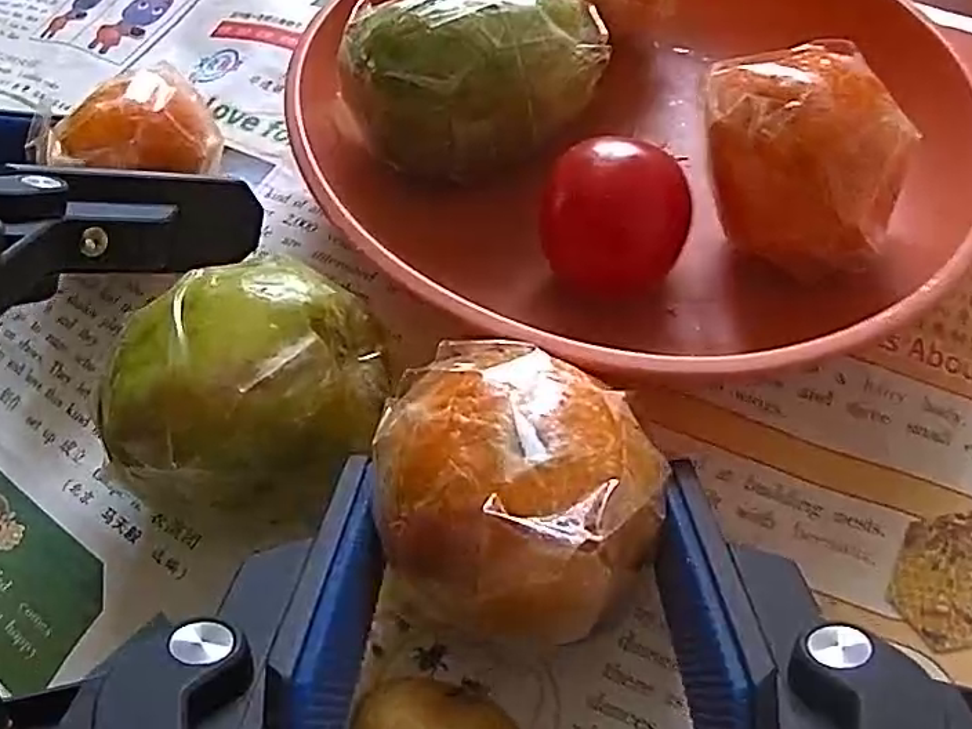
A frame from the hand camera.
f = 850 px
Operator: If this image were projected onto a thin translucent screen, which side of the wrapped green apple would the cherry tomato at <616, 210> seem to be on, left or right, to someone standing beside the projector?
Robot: right
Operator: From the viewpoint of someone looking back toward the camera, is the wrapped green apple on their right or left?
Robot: right
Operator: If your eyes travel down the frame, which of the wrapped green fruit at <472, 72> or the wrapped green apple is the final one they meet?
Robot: the wrapped green apple
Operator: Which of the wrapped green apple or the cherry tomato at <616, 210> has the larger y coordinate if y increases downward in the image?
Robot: the wrapped green apple
